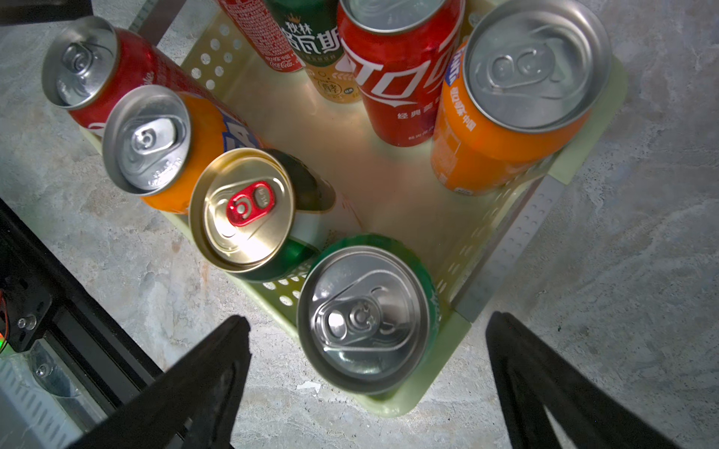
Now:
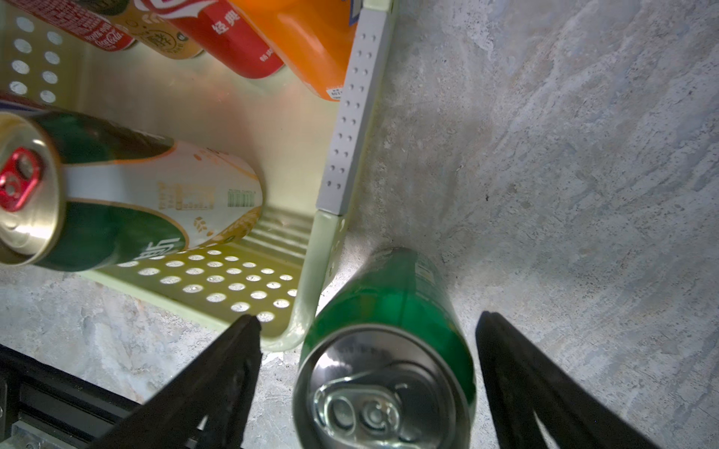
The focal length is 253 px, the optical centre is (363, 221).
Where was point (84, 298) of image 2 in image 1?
[155, 254]
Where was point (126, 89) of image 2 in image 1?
[271, 99]
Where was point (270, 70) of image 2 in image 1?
[408, 144]
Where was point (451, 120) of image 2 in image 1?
[547, 248]
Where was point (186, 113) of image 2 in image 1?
[315, 140]
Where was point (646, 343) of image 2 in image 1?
out of view
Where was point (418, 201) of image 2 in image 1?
[496, 306]
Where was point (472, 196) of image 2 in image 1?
[546, 322]
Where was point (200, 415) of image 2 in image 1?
on the gripper
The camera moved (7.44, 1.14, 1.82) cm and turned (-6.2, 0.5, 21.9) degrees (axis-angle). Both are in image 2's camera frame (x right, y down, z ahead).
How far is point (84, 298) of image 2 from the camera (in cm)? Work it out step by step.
In image 1: (155, 254)
Lens distortion: small
With the camera's turn undone = (155, 254) rotated by (6.2, -0.5, -21.9) degrees = (178, 301)
Shift in x = 178 - 84 = 94 px
Pixels from centre = 178 - 363 = -185 px
Depth = (focal length * move right - pixels from centre * move ahead) / shift = (253 * 7.44 - (-185) * 1.82) / 94 = (1882.32 - (-336.7)) / 94 = 2219.02 / 94 = 23.6 cm
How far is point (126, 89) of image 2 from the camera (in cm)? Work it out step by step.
In image 1: (271, 99)
Lens distortion: small, but non-square pixels can throw off triangulation
Depth ~ 22.4 cm
